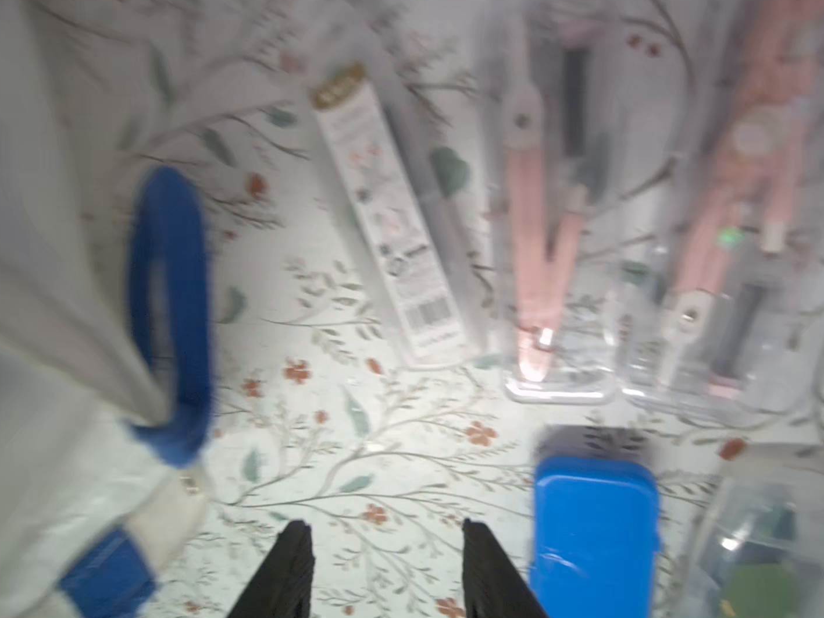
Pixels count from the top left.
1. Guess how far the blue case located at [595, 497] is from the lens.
17.2 cm.
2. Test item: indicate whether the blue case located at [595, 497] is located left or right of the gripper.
Right.
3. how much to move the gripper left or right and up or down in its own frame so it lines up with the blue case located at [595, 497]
Right 9.1 cm and down 5.2 cm.
